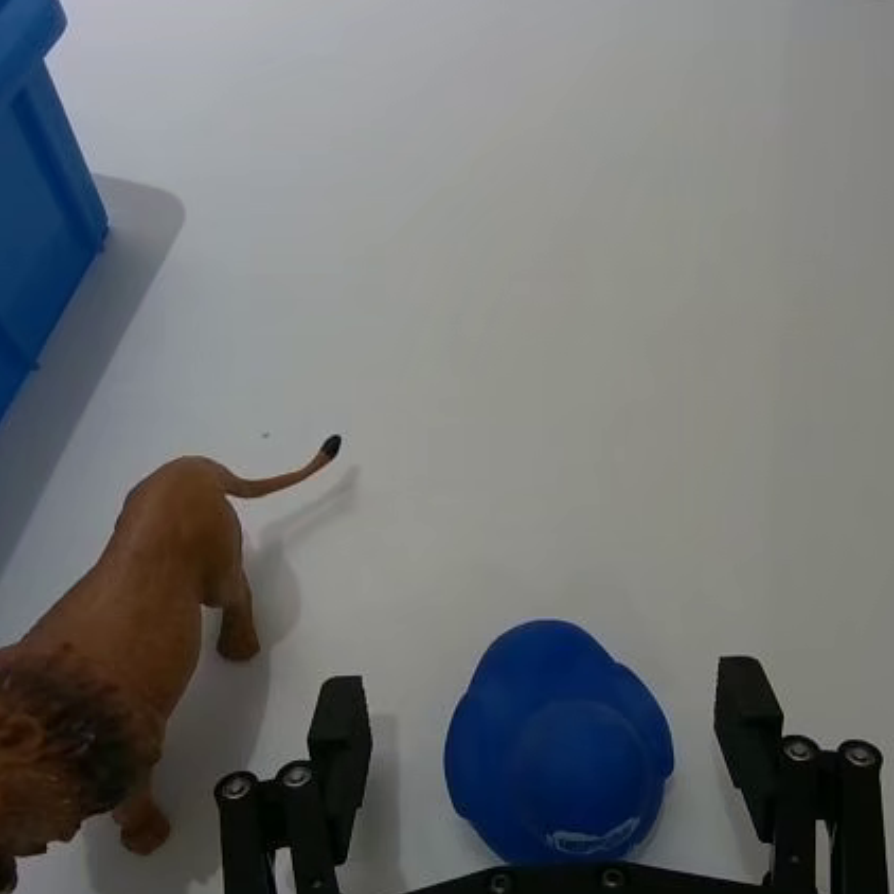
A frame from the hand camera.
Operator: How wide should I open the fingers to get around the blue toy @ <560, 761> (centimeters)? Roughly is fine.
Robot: Approx. 5 centimeters.
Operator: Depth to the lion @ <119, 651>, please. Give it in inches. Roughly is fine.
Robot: Approx. 6 inches.
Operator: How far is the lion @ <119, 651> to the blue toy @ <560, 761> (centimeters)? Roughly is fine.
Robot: Approx. 8 centimeters.
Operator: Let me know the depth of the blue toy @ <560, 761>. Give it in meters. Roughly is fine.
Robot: Approx. 0.15 meters.
